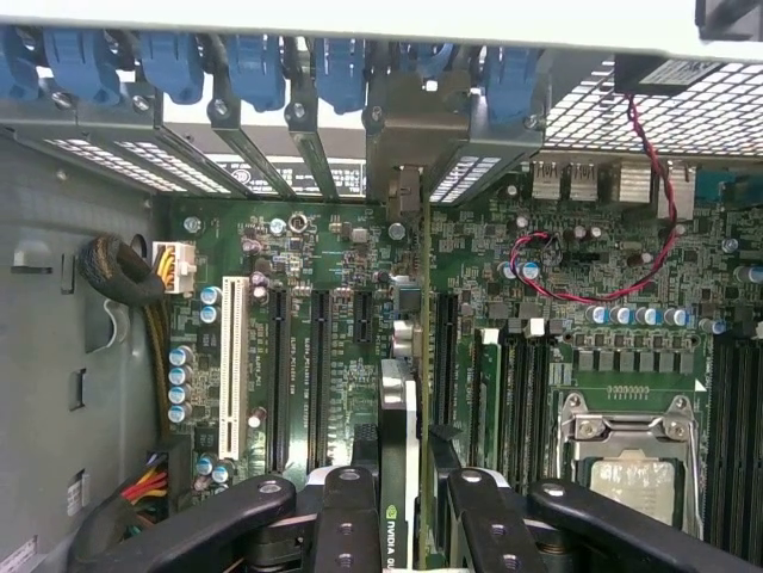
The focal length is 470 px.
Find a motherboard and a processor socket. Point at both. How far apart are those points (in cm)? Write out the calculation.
Motherboard: at (359, 257), depth: about 23.3 cm
Processor socket: at (631, 461), depth: about 23.3 cm
Difference across the image: about 17.0 cm
Depth difference = 23.3 - 23.3 = 0.0 cm
Distance = sqrt(difference across the image^2 + depth difference^2) = sqrt(17.0^2 + 0.0^2) = 17.0 cm
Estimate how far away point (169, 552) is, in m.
0.078
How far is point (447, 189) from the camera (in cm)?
18.9
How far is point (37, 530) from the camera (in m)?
0.153
